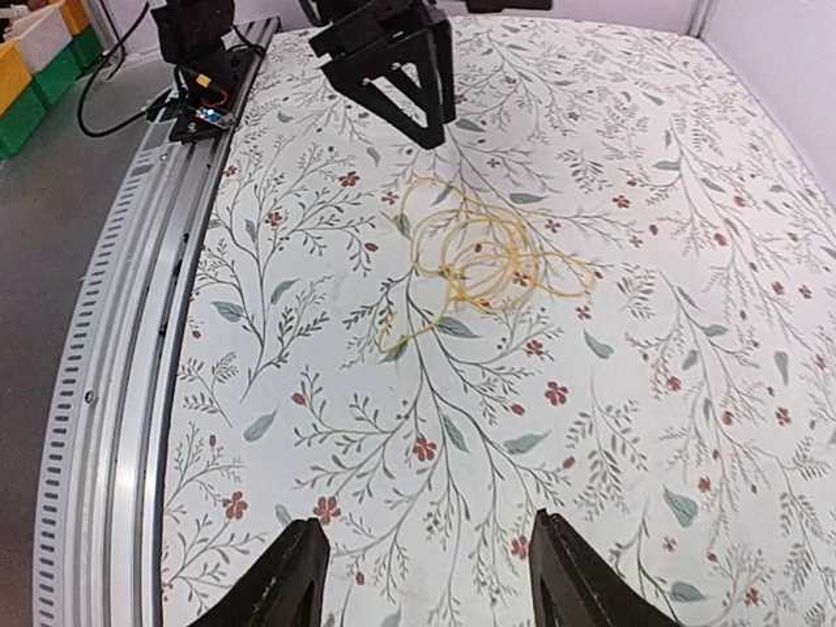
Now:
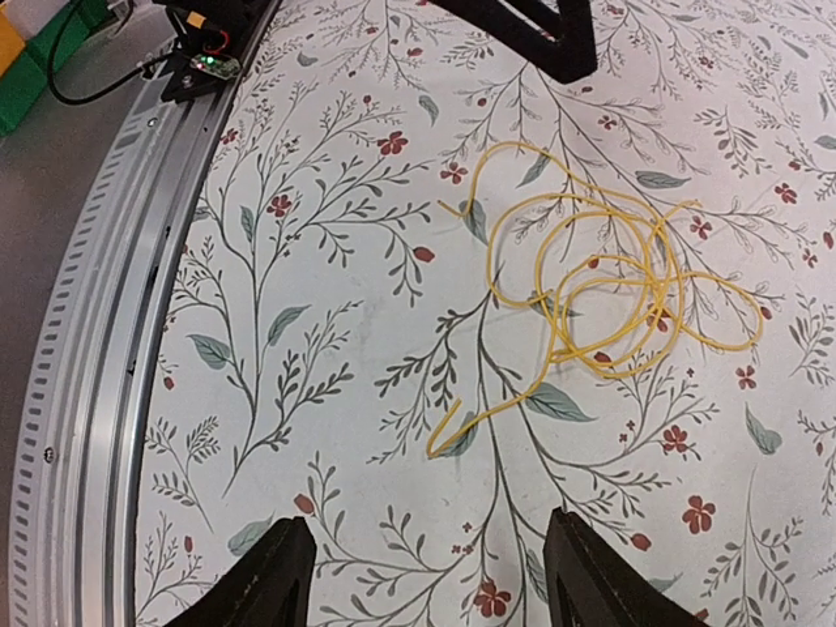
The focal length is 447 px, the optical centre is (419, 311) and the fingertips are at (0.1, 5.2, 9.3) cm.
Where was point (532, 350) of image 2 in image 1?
[439, 299]
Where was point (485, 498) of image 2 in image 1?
[414, 384]
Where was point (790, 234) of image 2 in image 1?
[621, 227]
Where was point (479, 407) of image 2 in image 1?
[408, 332]
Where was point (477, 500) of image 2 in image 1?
[410, 386]
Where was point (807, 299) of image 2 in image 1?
[632, 266]
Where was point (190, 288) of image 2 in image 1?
[209, 272]
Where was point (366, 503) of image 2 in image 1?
[340, 393]
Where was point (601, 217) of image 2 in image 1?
[484, 222]
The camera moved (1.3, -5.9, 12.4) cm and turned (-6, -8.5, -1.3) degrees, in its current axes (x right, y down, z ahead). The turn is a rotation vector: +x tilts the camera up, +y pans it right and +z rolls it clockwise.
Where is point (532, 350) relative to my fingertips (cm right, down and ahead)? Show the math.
In image 1: (439, 299)
Lens distortion: small
With the camera's turn undone = (439, 299) rotated by (6, 8.5, 1.3) degrees = (508, 252)
Shift in y = 252 - 350 = -98 px
Pixels from centre = 252 - 311 = -59 px
Depth = (focal length * move down - pixels from centre * move ahead) / shift = (447 * (-5.9) - (-59) * 12.4) / (-98) = (-2637.3 - (-731.6)) / (-98) = -1905.7 / (-98) = 19.4 cm
Right of the camera = (x - centre x) * depth / focal length = (532 - 419) * 19.4 / 447 = 4.9 cm
Down from the camera = (y - centre y) * depth / focal length = (350 - 311) * 19.4 / 447 = 1.7 cm
From the fingertips = (right, down, depth) - fingertips = (4.9, 1.7, 19.4) - (0.1, 5.2, 9.3) = (4.8, -3.5, 10.1) cm
Between the fingers? no
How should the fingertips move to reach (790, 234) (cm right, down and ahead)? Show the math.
In image 1: (621, 227)
Lens distortion: too large to triangulate
Depth: about 19.3 cm
Right of the camera: about 21.5 cm
Down from the camera: about -4.4 cm
From the fingertips = (right, down, depth) - fingertips = (21.5, -4.4, 19.3) - (0.1, 5.2, 9.3) = (21.4, -9.6, 10.0) cm
Between the fingers? no
